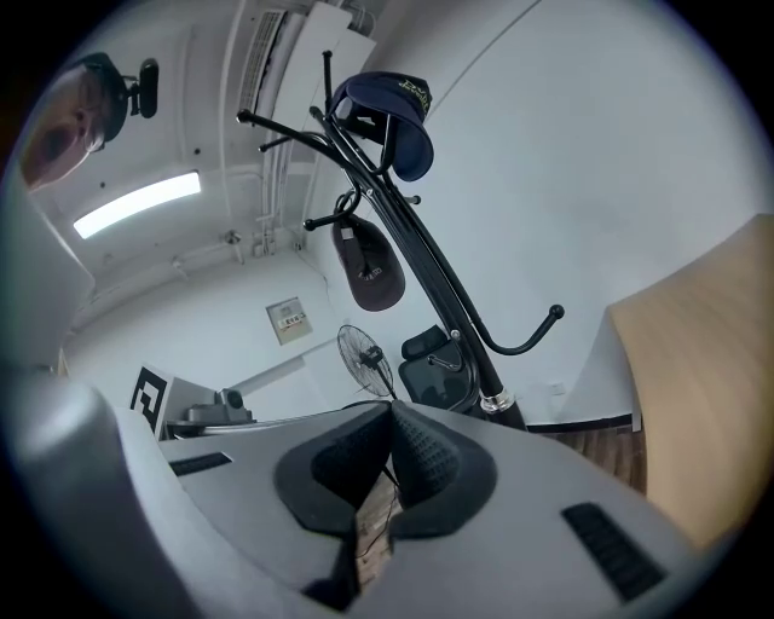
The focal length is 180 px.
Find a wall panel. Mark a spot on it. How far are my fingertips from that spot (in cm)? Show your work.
Where the fingertips would meet: at (378, 399), depth ≈ 10.7 cm
Wall panel: at (292, 318), depth ≈ 235.3 cm
Forward = object depth - fingertip depth = 235.3 - 10.7 = 224.6 cm
Right of the fingertips ≈ -134.5 cm
Down from the fingertips ≈ 2.3 cm
Total distance = √(forward² + right² + down²) = √(224.6² + (-134.5)² + 2.3²) = 261.8 cm
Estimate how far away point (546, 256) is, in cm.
69.8
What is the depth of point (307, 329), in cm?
240.6
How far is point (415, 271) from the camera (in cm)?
25.8
